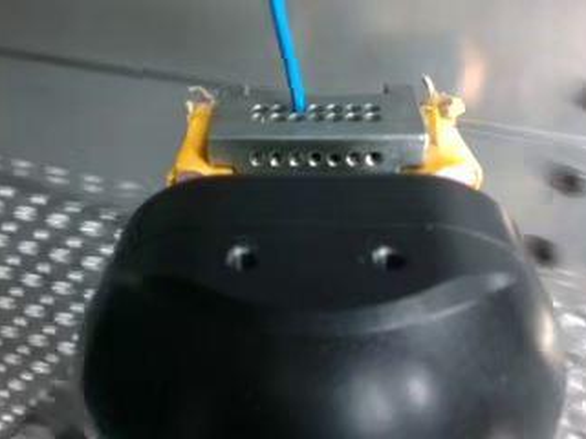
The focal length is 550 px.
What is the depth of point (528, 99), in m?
0.20
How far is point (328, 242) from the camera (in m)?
0.09
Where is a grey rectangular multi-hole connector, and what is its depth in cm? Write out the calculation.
Pixel: (358, 132)
Endpoints: (211, 129), (423, 129)
Apparent size = 423 - 211 = 212 px
Actual size ≈ 5.5 cm
Distance from the camera = focal length × actual size / apparent size = 550 × 5.5 / 212 = 14.3 cm
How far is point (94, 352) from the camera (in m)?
0.10
